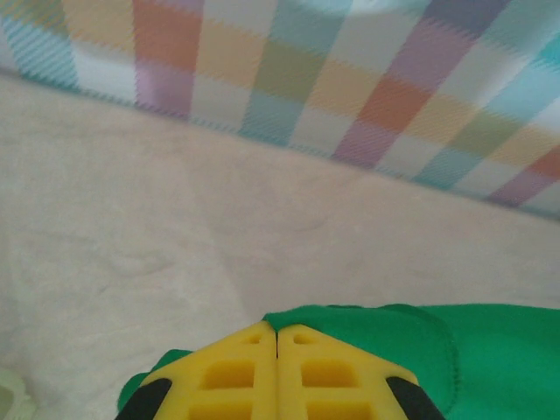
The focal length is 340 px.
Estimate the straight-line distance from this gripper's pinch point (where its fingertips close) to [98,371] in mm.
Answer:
339

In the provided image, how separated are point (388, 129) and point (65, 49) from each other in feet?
1.666

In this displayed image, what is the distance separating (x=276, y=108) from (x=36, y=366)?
45.3cm

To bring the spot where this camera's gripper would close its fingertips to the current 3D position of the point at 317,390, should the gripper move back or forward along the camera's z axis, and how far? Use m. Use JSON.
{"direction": "back", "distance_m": 0.033}

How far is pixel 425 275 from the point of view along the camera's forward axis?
53.8 cm

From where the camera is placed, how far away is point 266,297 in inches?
17.44

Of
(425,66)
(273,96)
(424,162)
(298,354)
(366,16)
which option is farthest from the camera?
(424,162)

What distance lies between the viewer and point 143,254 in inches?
16.75

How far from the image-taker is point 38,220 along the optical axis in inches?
16.08

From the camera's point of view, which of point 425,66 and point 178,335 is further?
point 425,66

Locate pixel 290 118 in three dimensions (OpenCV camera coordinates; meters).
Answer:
(0.027, -0.153, 0.569)

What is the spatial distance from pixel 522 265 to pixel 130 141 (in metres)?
0.701

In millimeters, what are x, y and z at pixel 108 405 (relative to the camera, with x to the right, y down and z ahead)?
(-164, 192, 336)

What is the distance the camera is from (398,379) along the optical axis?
0.062 meters

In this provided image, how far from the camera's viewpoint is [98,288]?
389 millimetres

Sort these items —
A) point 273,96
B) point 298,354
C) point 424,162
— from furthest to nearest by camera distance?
point 424,162 → point 273,96 → point 298,354

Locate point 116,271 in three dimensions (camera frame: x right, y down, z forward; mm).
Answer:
(-187, 72, 404)

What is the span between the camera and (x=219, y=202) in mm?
496

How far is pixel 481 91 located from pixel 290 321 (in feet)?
1.826

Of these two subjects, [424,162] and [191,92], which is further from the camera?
[424,162]

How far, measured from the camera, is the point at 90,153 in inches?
18.76

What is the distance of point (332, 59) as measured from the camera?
478 millimetres

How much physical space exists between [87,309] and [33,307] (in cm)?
5.2

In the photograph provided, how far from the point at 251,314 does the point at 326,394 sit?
0.381 meters

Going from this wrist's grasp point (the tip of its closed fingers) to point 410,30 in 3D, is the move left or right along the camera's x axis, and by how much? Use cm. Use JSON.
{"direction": "right", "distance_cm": 17.4}

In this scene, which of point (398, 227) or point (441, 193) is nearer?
point (398, 227)

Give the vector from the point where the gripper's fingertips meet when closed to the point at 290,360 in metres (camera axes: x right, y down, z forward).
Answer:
(0.002, -0.005, -0.024)
